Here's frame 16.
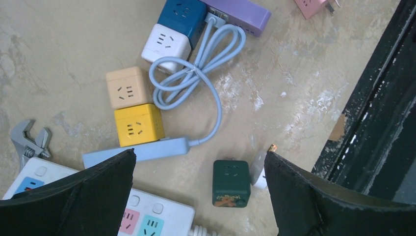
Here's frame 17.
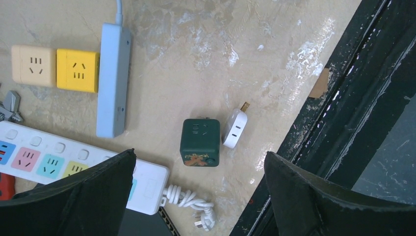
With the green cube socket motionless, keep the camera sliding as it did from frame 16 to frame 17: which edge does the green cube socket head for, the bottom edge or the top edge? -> the top edge
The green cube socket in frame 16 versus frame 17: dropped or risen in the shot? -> dropped
